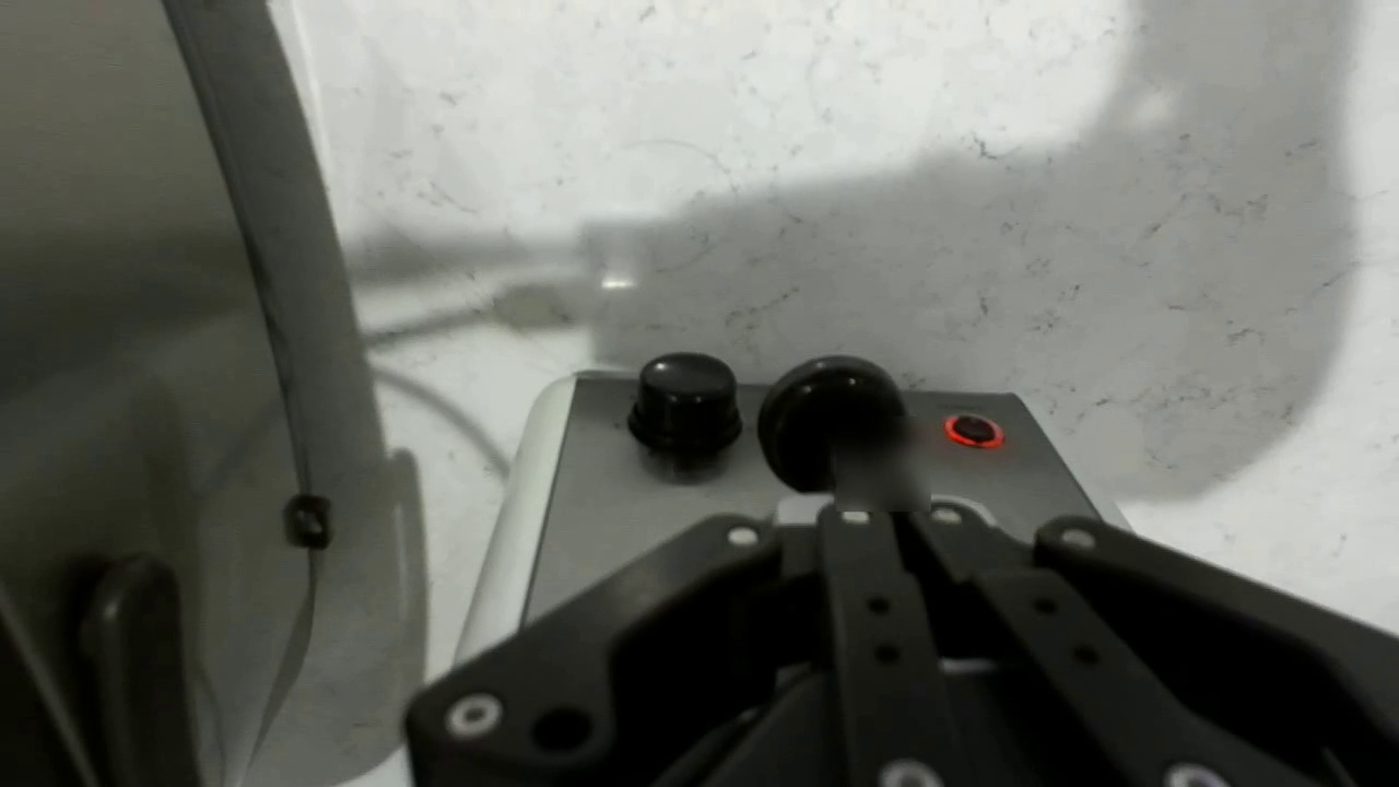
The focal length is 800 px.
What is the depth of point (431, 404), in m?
0.263
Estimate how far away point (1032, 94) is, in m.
0.218
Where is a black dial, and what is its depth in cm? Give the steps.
Pixel: (686, 404)
Endpoints: (637, 393), (739, 417)
Span in the image = sqrt((739 - 637)^2 + (417 - 393)^2) = 105 px
Actual span ≈ 2.7 cm
Distance from the camera = focal length * actual span / span in the image = 800 * 2.7 / 105 = 20.6 cm
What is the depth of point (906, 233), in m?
0.238
